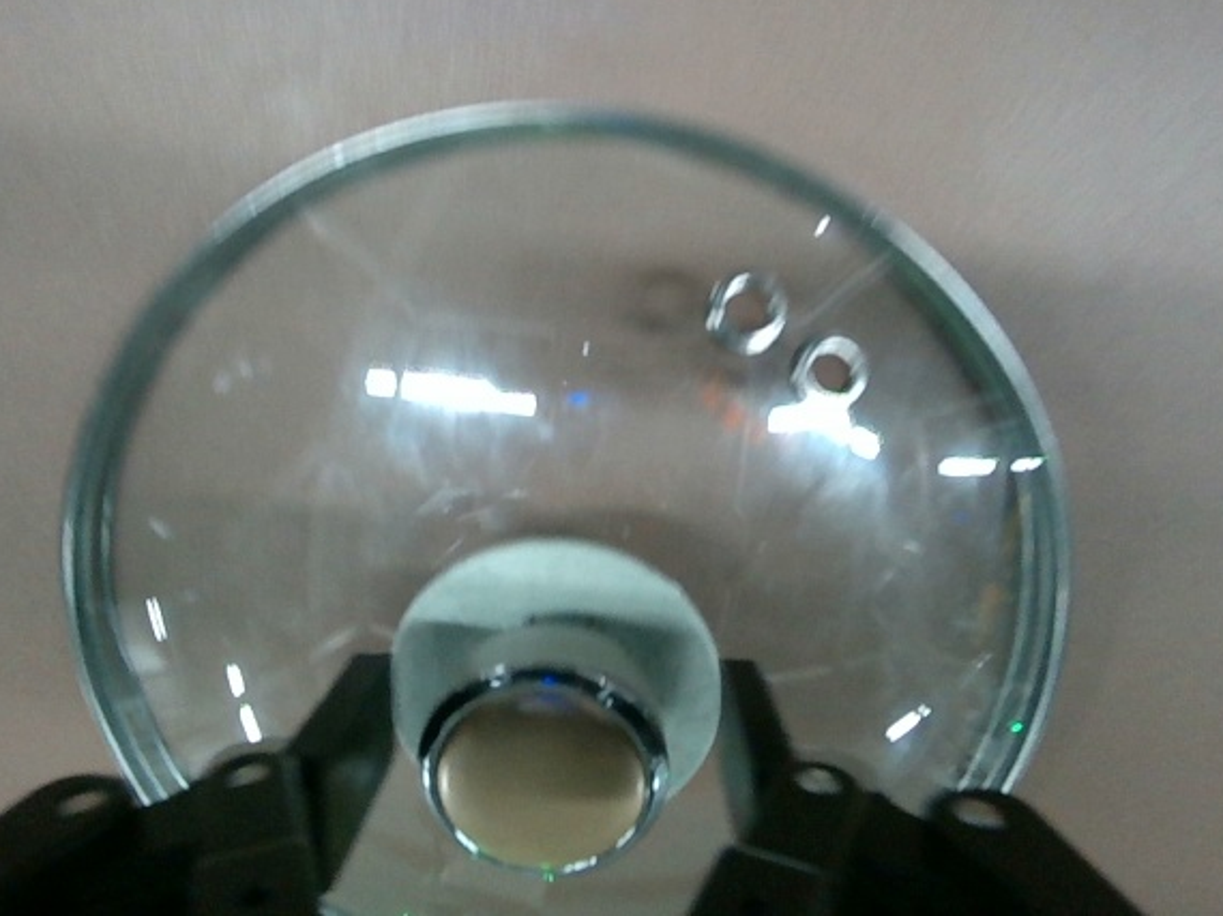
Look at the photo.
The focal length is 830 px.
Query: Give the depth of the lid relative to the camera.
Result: Looks like 19.4 cm.
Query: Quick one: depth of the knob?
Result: Looks like 14.1 cm.
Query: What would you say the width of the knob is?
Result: Close to 5.9 cm.
